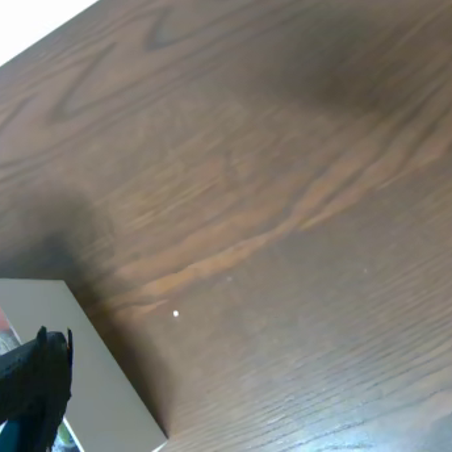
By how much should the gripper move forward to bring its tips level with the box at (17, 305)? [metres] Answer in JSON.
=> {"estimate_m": 0.216}
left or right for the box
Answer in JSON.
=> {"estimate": "left"}
